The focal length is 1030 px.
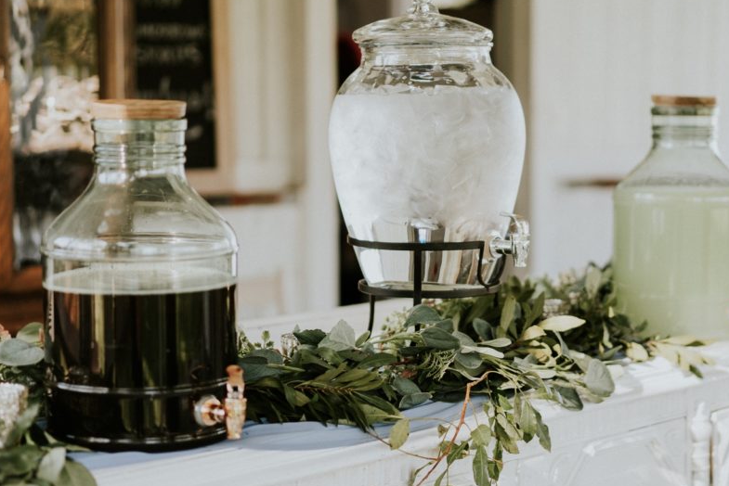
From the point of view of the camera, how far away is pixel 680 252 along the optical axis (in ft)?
4.72

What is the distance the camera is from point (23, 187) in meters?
3.06

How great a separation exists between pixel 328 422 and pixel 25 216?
2.25 meters

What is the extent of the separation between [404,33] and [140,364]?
0.54 metres

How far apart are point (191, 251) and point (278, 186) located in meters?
2.80

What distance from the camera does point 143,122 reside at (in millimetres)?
946

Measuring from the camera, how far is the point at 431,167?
46.4 inches

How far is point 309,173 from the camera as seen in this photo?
373cm

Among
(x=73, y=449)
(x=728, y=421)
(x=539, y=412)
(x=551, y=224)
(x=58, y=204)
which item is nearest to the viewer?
(x=73, y=449)

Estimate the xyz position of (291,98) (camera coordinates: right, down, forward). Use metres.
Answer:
(-0.27, -0.53, 3.75)

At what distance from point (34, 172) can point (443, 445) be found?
235cm

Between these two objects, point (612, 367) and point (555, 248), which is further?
point (555, 248)

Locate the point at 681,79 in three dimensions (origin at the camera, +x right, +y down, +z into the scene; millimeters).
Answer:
(1389, -719, 4521)

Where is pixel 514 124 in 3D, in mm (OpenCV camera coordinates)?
(178, -141, 1229)

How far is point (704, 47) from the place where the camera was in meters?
4.59

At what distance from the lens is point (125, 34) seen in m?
3.23

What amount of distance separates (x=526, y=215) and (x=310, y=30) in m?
1.17

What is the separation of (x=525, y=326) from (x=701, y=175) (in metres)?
0.38

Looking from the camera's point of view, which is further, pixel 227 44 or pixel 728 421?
pixel 227 44

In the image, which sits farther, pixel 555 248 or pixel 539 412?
pixel 555 248

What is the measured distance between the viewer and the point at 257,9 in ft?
12.0

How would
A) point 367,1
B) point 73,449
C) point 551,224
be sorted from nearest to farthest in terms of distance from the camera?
1. point 73,449
2. point 551,224
3. point 367,1

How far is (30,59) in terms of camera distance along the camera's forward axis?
3059 mm
